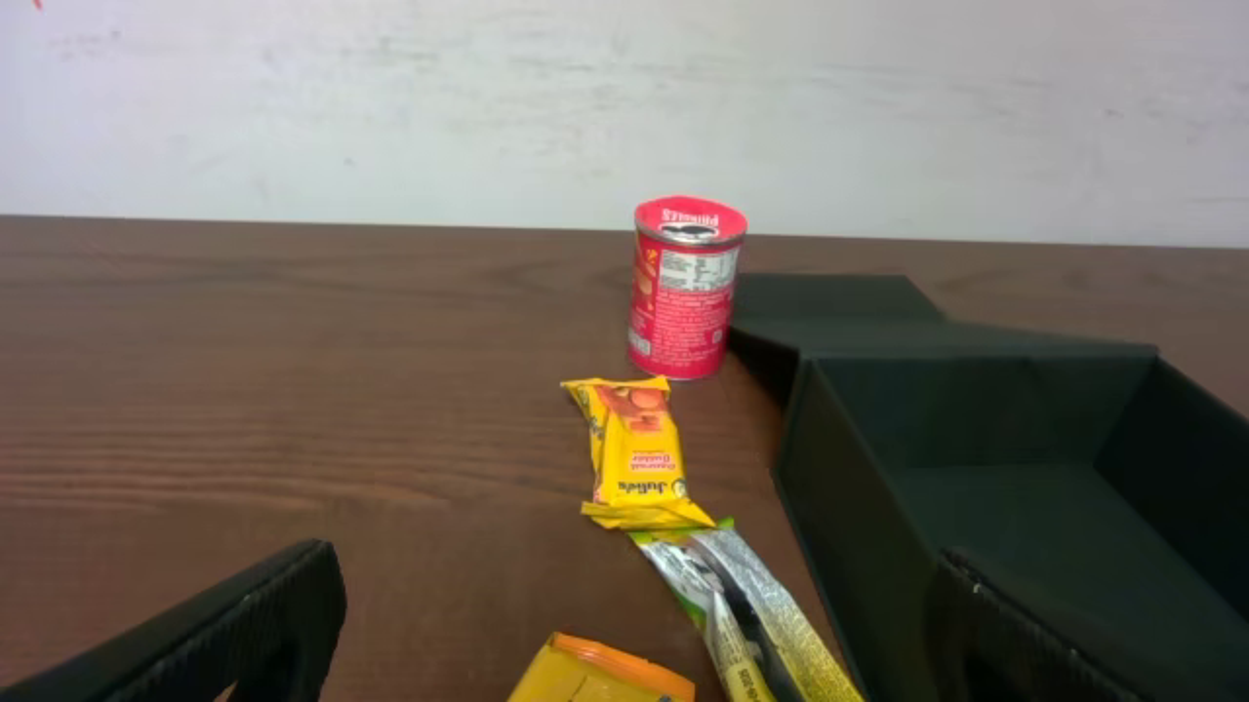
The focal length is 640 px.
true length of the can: 0.12 m.
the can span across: 0.06 m.
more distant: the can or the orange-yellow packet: The can.
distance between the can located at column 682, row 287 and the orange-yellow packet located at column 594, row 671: 0.23 m.
